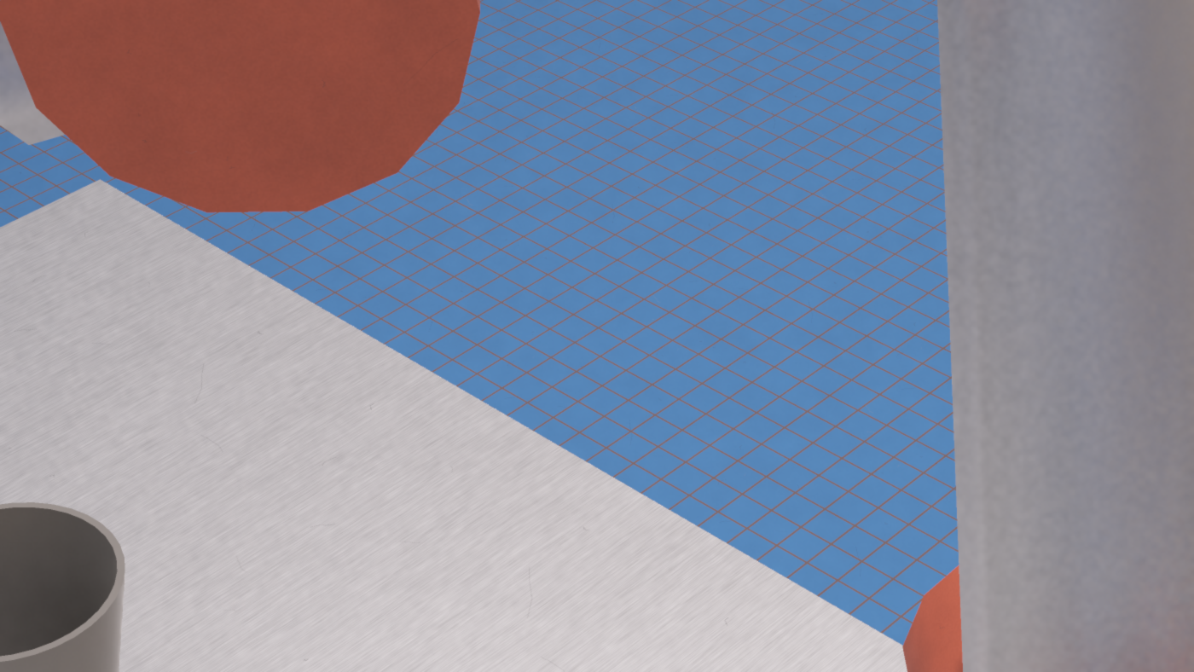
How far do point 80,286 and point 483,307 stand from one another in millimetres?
1598

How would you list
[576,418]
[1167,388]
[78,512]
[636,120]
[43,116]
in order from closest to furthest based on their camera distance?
1. [43,116]
2. [1167,388]
3. [78,512]
4. [576,418]
5. [636,120]

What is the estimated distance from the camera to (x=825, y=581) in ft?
7.905

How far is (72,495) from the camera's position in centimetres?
107.5

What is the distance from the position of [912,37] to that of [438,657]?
2469 mm

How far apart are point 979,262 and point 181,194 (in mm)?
204

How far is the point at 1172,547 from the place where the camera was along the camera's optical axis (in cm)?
64.5

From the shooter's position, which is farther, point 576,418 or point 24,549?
point 576,418

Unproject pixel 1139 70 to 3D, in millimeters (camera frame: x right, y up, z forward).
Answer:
(127, 62, 556)

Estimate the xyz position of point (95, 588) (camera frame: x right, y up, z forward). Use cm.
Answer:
(-19.8, -10.0, 93.9)

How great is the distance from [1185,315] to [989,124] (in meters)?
0.073

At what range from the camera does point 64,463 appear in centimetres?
109.4

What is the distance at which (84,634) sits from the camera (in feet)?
2.886

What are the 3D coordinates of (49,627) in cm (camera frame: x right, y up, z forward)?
(-22.1, -11.7, 96.0)

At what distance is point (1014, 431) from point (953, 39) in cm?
11.2

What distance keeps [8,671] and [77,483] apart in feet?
0.724

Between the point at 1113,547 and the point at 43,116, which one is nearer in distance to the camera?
the point at 43,116

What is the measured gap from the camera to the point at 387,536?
1052 mm

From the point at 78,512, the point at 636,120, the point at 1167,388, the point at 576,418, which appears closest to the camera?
the point at 1167,388

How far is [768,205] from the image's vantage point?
298.6 centimetres

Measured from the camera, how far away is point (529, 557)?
104.1 cm

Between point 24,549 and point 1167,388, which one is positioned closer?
point 1167,388

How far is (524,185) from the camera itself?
119.07 inches
